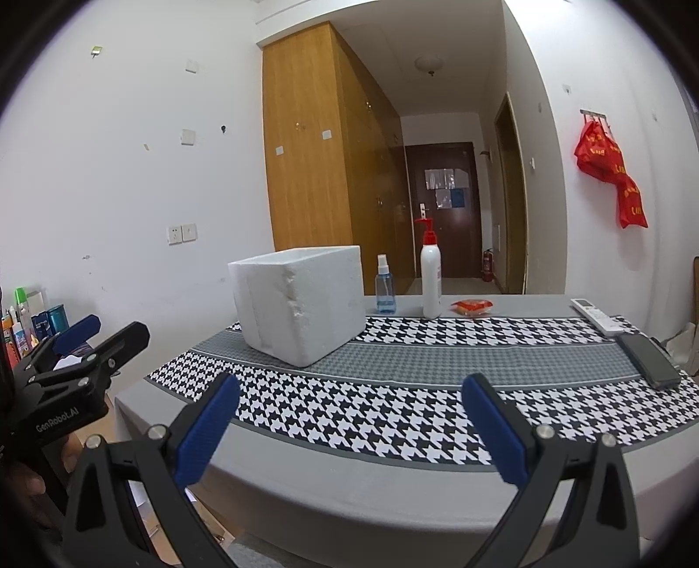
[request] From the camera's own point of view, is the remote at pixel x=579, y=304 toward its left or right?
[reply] right
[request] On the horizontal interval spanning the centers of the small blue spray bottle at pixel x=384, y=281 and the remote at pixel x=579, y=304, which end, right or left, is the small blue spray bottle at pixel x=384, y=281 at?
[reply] left
